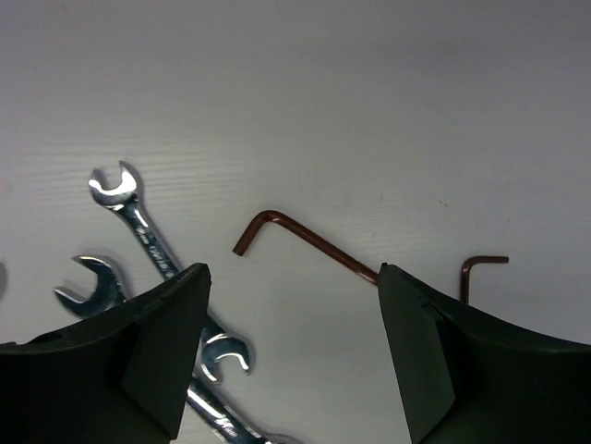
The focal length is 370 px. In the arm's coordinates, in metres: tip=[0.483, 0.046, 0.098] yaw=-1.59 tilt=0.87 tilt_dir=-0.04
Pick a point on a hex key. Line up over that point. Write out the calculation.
Hex key: at (310, 237)
Spot straight below the gripper: (290, 253)
Gap right in the image ~ 0.013 m
Gap up in the image ~ 0.011 m
Image right, in the arm's axes = (cos(yaw), sin(yaw)) = (cos(-1.59), sin(-1.59)) = (-0.019, -1.000)
Image up, in the arm's axes = (-sin(yaw), cos(yaw)) = (1.000, -0.019)
Move = gap right * image right + gap up * image up = 0.013 * (-0.019, -1.000) + 0.011 * (1.000, -0.019) = (0.011, -0.013) m
Target = tip + move = (0.483, 0.046) + (0.011, -0.013) = (0.494, 0.033) m
Distance to move = sqrt(0.011**2 + (-0.013)**2) = 0.017 m
Already lined up (within 0.02 m)? 0.017 < 0.02, so yes
